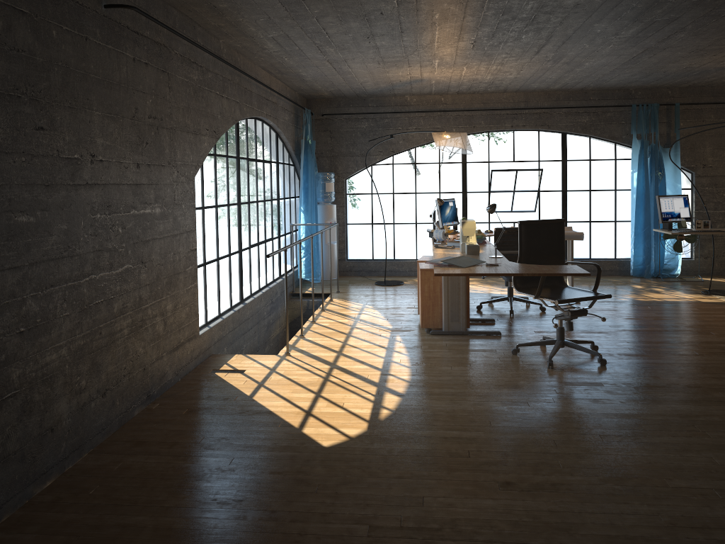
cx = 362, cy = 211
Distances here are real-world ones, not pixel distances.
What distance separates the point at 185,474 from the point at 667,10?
4308mm

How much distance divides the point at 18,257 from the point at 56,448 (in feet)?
3.02

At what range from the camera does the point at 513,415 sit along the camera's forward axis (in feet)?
11.5

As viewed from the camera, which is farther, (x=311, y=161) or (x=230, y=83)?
(x=311, y=161)

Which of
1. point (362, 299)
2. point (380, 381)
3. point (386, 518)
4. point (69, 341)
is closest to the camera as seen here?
point (386, 518)

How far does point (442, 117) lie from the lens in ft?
28.4

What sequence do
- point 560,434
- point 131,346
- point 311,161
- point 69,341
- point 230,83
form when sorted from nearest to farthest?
point 69,341
point 560,434
point 131,346
point 230,83
point 311,161

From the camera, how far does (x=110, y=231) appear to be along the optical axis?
3.34 metres

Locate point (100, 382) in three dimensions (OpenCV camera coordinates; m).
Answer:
(-1.35, 0.88, 3.23)

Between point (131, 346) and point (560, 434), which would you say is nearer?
point (560, 434)

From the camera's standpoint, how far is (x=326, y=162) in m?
8.84

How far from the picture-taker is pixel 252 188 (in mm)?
25159

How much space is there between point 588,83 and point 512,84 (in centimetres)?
96

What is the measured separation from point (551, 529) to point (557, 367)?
2146 mm

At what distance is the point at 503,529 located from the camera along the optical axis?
2.36m

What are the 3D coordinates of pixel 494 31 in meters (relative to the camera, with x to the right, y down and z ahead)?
(1.06, -1.44, 5.03)

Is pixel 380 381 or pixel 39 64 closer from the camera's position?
pixel 39 64

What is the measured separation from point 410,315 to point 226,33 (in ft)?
10.3

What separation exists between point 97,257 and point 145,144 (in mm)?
855

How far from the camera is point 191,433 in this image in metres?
3.33

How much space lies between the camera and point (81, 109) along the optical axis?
121 inches

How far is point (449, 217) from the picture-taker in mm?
6971

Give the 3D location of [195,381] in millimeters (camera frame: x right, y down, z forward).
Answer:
(-1124, 1147, 4212)
